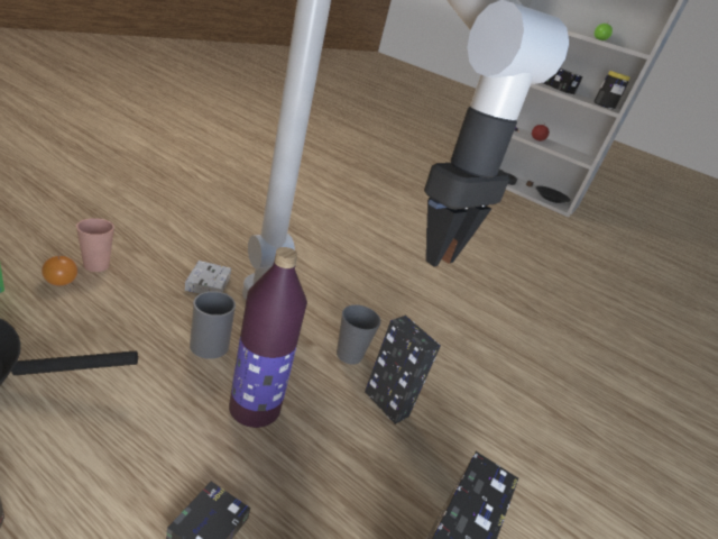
what is distance of the mug near [210, 327] to the camera
Roughly is fine.
859 millimeters
From where the camera is, is the spot at [231, 399] the more distant one compared to the cup near [353, 336]?
no
distance from camera to the box near [208, 277]? Roughly is fine.
1060 millimeters
If I'm looking through this camera, how far away is the spot at [313, 140]? Roughly is fine.
2105 millimeters
Between the spot at [703, 469] and the spot at [622, 8], which is at greater depth?
the spot at [622, 8]
How far off is the spot at [488, 48] from whoever took this picture? Roughly is fine.
496 millimeters
Is the camera more than 540 millimeters away from the spot at [586, 382]?
yes
how far away is the spot at [10, 224] from the camera in this shot
Roughly is fine.
1086 millimeters
